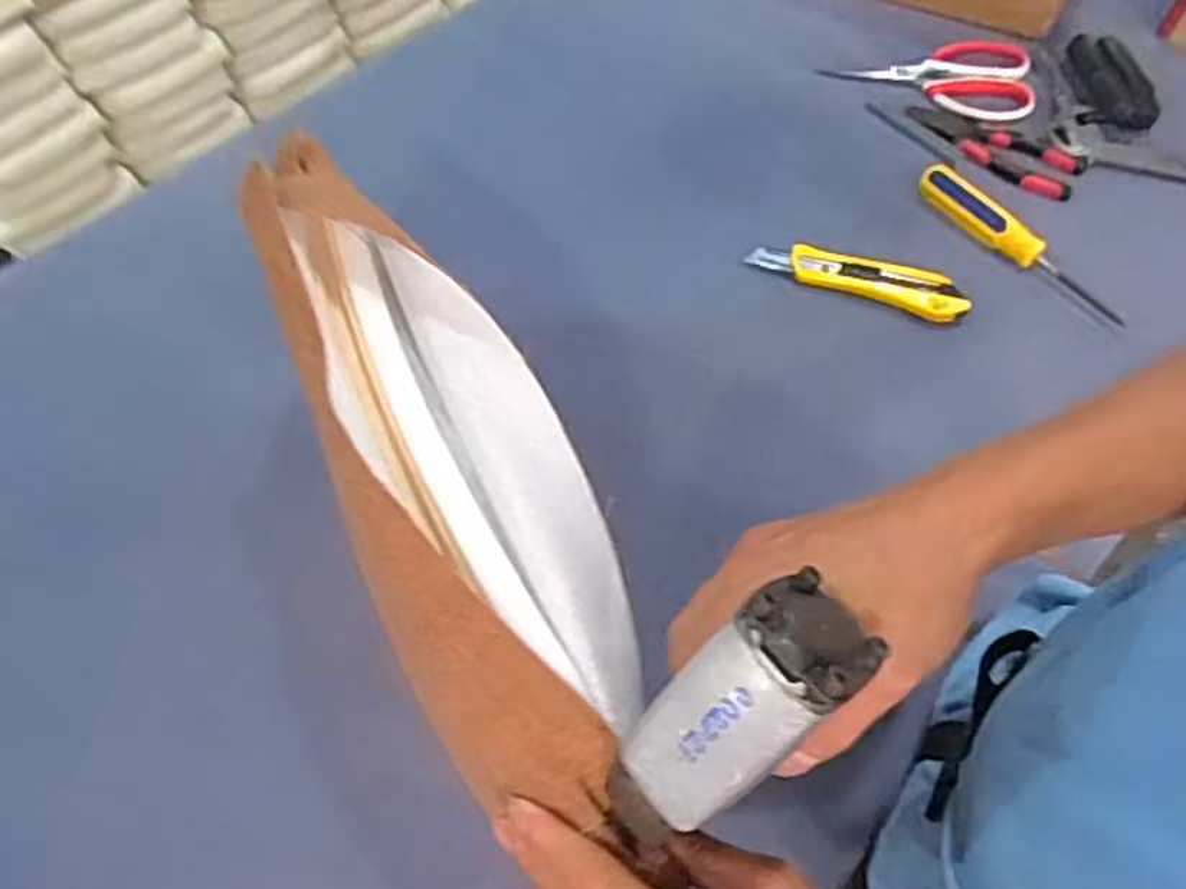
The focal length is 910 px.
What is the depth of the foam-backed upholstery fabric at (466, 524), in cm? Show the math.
Opposite edges: (317, 143), (576, 826)
True span across the view ~ 33.3 cm
Span in pixels = sqrt((576 - 317)**2 + (826 - 143)**2) = 730 px
Distance = focal length * true span / span in pixels = 910 * 33.3 / 730 = 41.5 cm
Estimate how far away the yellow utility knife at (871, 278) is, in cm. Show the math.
Opposite edges: (761, 246), (971, 309)
True span across the view ~ 17.2 cm
Span in pixels = sqrt((971 - 761)**2 + (309 - 246)**2) = 219 px
Distance = focal length * true span / span in pixels = 910 * 17.2 / 219 = 71.5 cm
